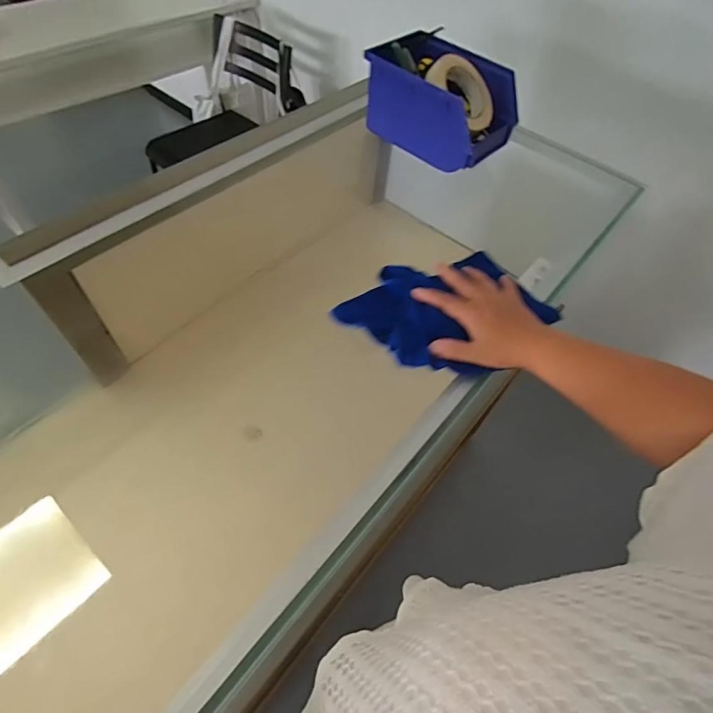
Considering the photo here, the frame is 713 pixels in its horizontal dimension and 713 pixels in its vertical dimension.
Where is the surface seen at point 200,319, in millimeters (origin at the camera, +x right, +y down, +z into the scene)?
(-298, -70, 834)

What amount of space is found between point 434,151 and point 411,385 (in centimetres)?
42.0

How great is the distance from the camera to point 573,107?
4.319ft

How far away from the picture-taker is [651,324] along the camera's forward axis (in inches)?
50.69

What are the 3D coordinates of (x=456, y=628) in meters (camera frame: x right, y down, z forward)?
(0.054, 0.147, 0.235)

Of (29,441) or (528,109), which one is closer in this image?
(29,441)

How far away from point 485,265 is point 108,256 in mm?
608

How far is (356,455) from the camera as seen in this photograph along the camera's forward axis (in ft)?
2.815

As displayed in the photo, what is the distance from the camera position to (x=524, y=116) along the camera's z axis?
4.771 ft

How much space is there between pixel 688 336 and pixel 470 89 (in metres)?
1.108

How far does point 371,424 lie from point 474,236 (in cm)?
73.2

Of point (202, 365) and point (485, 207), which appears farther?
point (485, 207)

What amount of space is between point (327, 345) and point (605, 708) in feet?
2.479

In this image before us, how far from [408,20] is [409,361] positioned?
149.5 cm

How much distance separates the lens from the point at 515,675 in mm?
199

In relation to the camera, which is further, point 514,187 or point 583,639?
point 514,187

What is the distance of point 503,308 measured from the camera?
477 mm

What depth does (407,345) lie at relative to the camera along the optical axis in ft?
1.538

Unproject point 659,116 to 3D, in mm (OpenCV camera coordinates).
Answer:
(778, -618, 1118)

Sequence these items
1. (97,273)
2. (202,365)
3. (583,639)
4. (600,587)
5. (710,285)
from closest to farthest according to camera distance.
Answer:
(583,639) → (600,587) → (97,273) → (202,365) → (710,285)

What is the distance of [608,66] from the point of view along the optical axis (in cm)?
115.5

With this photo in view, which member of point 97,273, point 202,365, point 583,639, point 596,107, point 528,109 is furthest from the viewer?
point 528,109

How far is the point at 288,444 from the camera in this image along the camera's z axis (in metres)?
0.848
